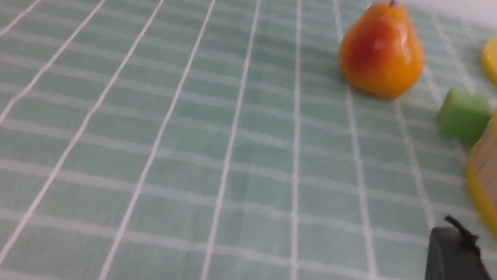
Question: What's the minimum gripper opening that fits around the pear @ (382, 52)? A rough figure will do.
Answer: 0.07 m.

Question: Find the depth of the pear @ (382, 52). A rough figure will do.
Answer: 0.43 m.

